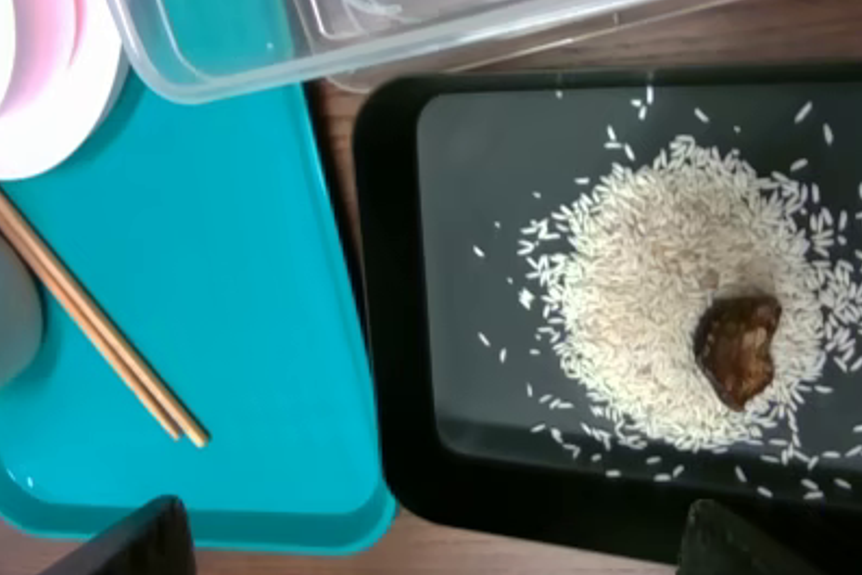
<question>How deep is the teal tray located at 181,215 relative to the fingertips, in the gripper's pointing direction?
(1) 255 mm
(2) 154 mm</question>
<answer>(1) 255 mm</answer>
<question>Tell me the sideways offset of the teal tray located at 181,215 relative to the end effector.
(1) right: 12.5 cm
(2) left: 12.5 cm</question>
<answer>(2) left: 12.5 cm</answer>
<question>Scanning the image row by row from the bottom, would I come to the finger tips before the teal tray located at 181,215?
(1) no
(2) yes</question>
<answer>(2) yes</answer>
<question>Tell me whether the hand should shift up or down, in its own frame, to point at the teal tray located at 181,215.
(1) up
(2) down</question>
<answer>(2) down</answer>
